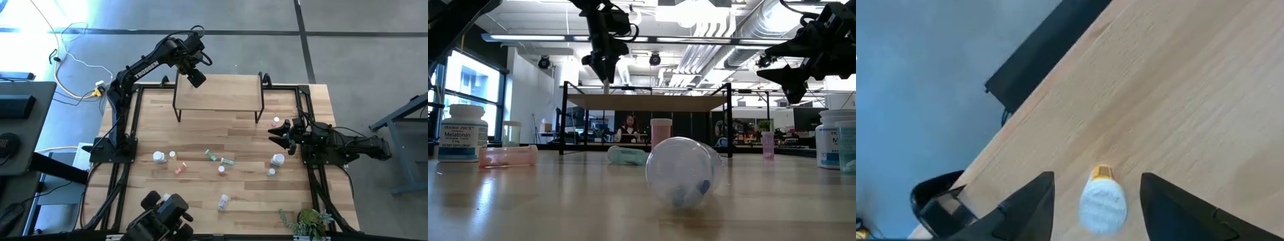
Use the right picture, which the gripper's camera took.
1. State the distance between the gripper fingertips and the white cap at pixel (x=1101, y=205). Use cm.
roughly 1.1 cm
